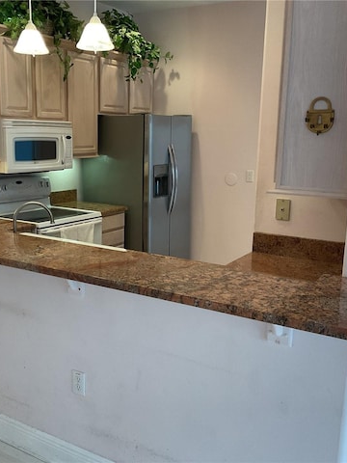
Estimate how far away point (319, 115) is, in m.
2.020
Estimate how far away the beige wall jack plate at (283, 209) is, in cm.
244.1
